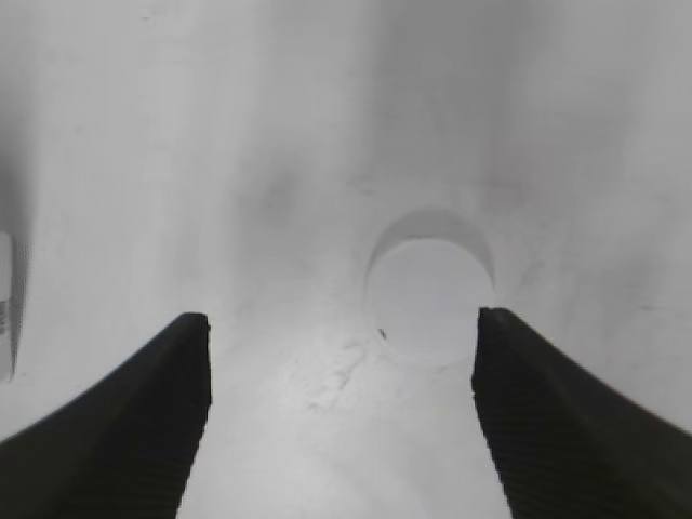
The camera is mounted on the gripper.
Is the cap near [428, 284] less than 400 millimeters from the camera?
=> Yep
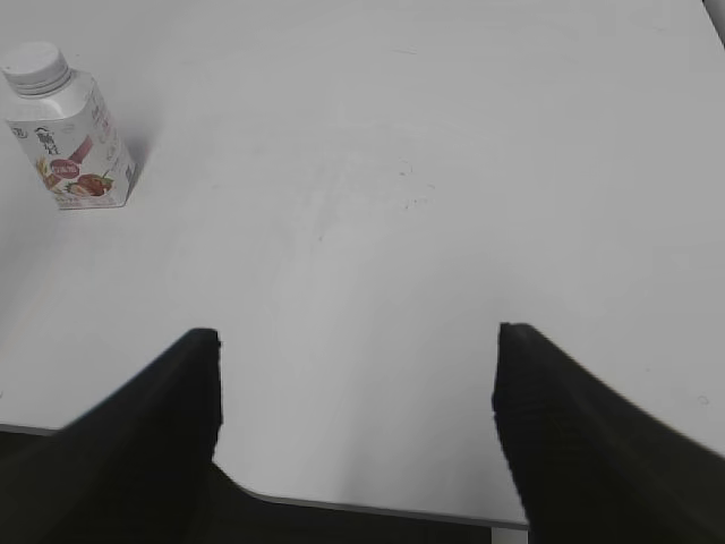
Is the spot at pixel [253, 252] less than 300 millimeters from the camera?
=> Nope
